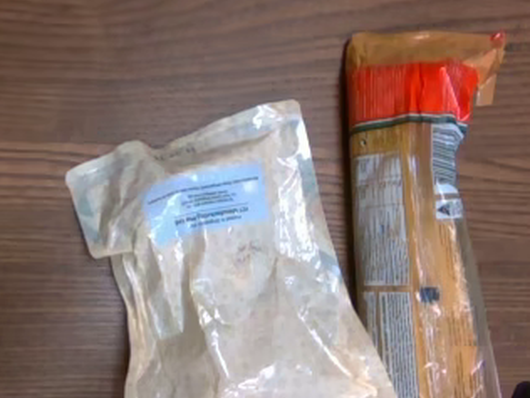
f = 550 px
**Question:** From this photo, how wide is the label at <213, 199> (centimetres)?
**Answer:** 3.2

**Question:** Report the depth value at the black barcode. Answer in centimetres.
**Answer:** 31.0

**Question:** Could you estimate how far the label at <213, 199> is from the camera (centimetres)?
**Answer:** 30.8

